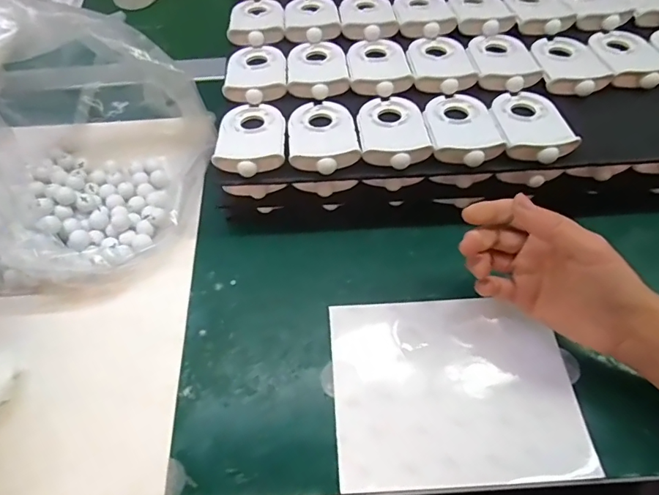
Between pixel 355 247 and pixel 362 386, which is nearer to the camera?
pixel 362 386

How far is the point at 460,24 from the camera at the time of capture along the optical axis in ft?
1.604

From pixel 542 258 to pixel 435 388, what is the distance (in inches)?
4.86

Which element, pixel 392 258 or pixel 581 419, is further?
pixel 392 258

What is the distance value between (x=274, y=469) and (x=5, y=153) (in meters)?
0.336

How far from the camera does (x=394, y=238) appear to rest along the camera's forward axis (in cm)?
42.4

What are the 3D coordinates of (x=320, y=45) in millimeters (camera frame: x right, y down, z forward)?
(-9, -209, 481)

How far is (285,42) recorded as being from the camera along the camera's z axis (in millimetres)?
496

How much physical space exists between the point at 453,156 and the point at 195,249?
0.793 feet

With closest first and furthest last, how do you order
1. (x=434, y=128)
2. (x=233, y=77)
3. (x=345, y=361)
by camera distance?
(x=345, y=361)
(x=434, y=128)
(x=233, y=77)

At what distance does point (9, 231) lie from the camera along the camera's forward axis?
0.374 meters

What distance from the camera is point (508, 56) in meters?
0.458

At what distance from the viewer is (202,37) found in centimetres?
78.8

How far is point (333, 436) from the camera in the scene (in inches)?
12.98

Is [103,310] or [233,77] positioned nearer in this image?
[103,310]

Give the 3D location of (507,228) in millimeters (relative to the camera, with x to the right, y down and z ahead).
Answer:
(131, -14, 344)

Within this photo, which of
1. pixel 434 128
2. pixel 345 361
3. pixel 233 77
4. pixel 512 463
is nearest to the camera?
pixel 512 463

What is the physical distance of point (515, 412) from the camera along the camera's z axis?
12.96 inches

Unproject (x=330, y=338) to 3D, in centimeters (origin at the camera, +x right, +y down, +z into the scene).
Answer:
(0.1, 7.2, 36.8)

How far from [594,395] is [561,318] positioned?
0.069 m

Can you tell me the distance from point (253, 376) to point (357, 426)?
3.44 inches

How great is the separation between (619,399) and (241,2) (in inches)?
21.09

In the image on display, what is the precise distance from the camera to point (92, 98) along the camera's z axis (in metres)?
0.523
